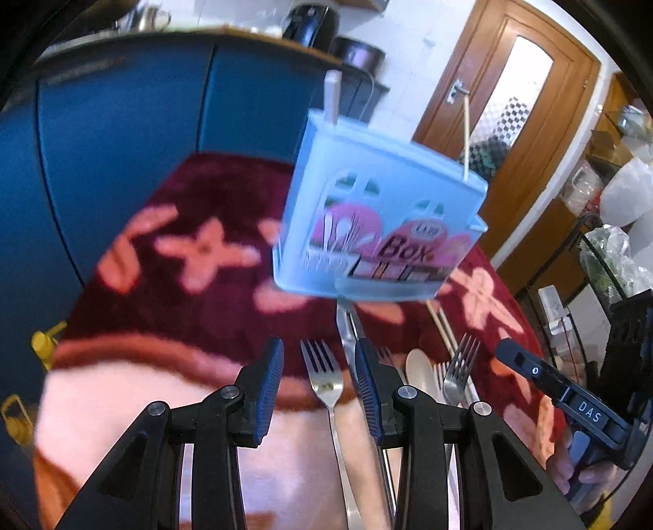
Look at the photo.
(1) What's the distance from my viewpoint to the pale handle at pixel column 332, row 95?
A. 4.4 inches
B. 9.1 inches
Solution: A
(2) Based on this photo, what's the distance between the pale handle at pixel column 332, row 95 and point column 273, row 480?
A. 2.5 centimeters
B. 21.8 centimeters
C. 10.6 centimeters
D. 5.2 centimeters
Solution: B
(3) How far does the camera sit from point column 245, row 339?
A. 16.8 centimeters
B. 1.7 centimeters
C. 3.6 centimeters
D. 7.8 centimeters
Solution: A
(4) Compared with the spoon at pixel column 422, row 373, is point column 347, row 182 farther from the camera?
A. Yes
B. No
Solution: B
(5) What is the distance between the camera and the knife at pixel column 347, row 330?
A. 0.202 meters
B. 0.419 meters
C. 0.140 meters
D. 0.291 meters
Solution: A
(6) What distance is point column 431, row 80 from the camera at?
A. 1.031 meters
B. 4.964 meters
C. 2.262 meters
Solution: A
